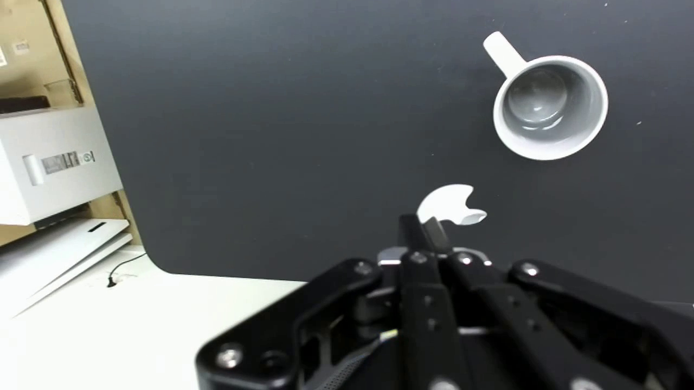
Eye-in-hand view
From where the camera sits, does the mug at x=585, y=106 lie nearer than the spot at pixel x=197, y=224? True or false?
true
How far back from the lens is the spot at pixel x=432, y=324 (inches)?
Around 4 inches.
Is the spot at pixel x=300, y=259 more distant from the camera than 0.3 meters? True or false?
true
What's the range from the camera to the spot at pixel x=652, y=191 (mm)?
Estimated at 438 millimeters.
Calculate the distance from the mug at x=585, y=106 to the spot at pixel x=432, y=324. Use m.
Best guess: 0.34 meters.
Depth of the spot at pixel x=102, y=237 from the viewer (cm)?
Its depth is about 180 centimeters.
